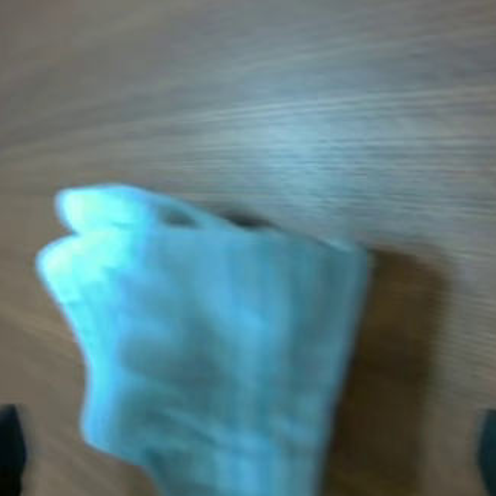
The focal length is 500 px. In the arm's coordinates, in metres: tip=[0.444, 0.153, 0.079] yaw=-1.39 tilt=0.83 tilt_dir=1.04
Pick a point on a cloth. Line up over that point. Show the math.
Cloth: pixel (209, 304)
Where the gripper would land: (438, 371)
Error right in the picture ≈ -0.054 m
Error up in the picture ≈ 0.021 m
Picture right, in the arm's axes = (cos(yaw), sin(yaw)) = (cos(-1.39), sin(-1.39)) = (0.180, -0.984)
Picture up, in the arm's axes = (-sin(yaw), cos(yaw)) = (0.984, 0.180)
Move = error right · picture right + error up · picture up = -0.054 · (0.180, -0.984) + 0.021 · (0.984, 0.180) = (0.011, 0.057) m
Goal = tip + move = (0.444, 0.153) + (0.011, 0.057) = (0.455, 0.210) m
Distance to move = √(0.011² + 0.057²) = 0.058 m
Already lined up (within 0.02 m)? 0.058 ≥ 0.02, so no
